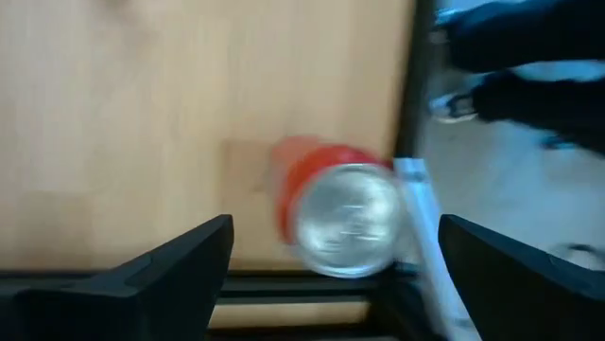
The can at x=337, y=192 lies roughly 0.039 metres from the fingertips.
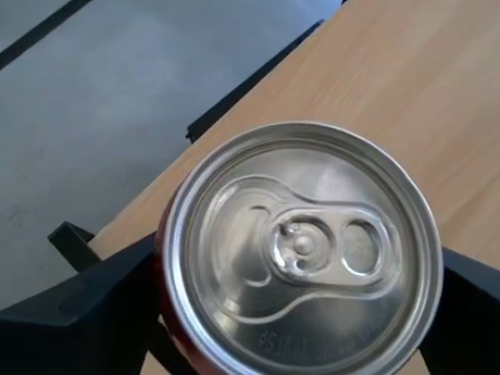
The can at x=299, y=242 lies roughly 0.035 metres from the fingertips.
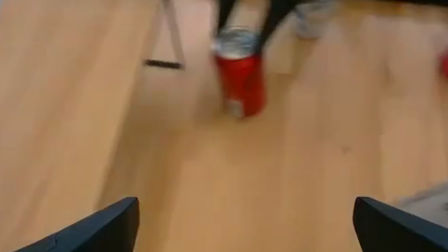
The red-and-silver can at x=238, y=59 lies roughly 0.276 metres from the fingertips.
